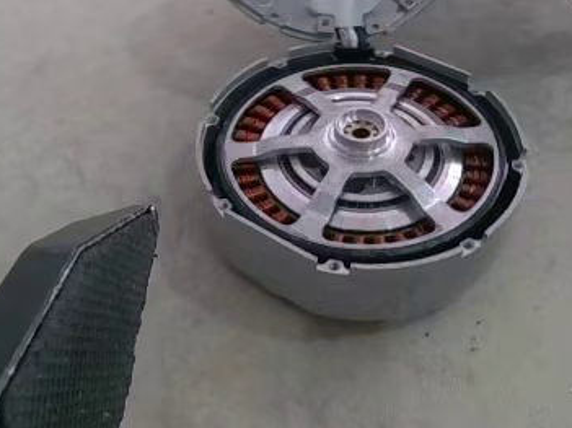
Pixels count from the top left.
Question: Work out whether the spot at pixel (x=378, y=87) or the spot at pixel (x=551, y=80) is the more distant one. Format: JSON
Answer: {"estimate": "spot at pixel (x=551, y=80)"}

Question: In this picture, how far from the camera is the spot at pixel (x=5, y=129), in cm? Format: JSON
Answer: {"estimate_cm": 23.5}

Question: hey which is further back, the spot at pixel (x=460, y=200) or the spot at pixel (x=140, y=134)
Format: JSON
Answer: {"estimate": "spot at pixel (x=140, y=134)"}

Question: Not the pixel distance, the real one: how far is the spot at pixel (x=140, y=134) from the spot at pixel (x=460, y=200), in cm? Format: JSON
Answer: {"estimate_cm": 11.8}

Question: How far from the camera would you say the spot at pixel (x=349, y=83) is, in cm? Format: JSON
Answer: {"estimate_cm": 20.6}

